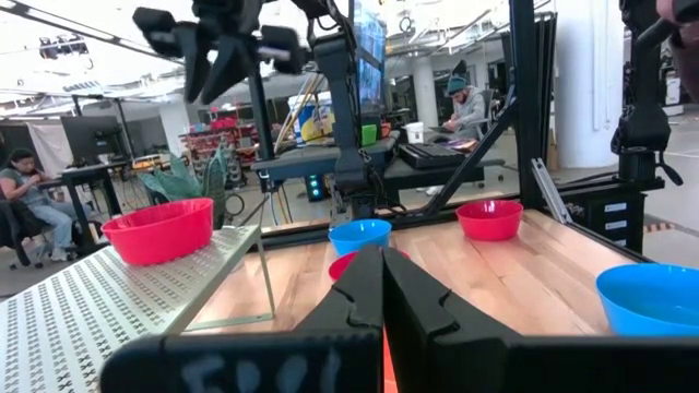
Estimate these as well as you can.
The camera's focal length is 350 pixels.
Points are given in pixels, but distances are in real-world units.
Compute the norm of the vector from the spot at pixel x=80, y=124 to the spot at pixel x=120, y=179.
Straight line: 0.76 meters.
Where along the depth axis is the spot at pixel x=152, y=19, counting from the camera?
Looks like 0.39 meters.
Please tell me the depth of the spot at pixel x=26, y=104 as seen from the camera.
The spot at pixel x=26, y=104 sits about 4.31 meters away.
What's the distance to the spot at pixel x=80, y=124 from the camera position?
The depth is 4.03 meters.
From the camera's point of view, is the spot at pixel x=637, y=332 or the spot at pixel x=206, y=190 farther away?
The spot at pixel x=206, y=190.
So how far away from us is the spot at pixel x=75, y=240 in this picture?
3.70 meters.
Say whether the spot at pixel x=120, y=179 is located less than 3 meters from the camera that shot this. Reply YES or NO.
NO.
